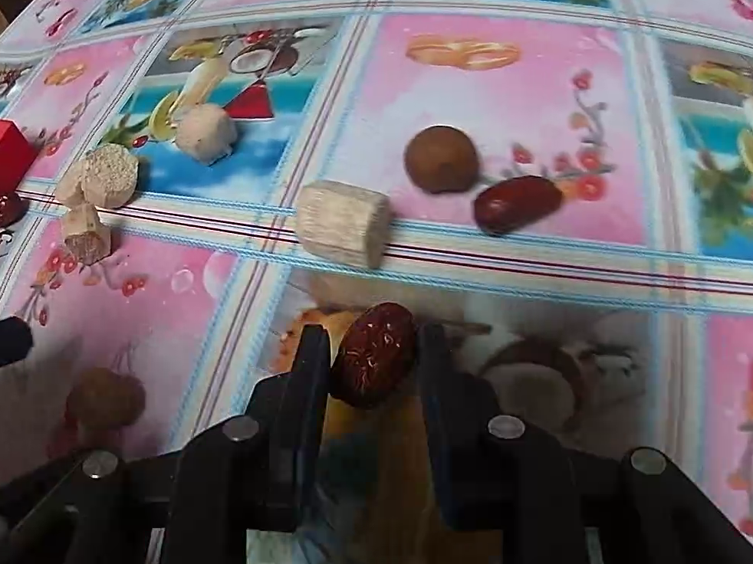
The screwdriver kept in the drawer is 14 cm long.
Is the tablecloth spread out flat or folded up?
Spread out flat
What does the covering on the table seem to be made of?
It looks like printed plastic or vinyl.
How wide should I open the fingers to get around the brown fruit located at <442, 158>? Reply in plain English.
1 inch wide.
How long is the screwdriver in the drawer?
14 cm
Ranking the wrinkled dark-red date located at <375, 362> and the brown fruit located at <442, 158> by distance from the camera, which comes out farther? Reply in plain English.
The more distant is the brown fruit.
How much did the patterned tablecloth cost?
I can't tell its price from the photo.
